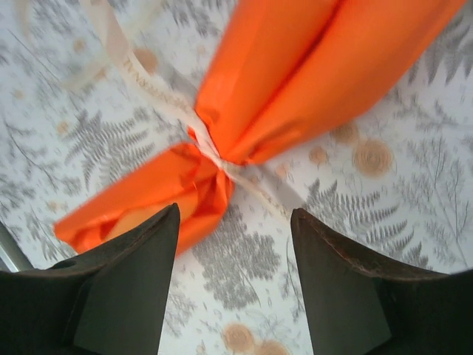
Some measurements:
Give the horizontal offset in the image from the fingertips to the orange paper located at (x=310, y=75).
6.1 cm right
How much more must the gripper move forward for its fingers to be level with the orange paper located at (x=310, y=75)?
13.8 cm
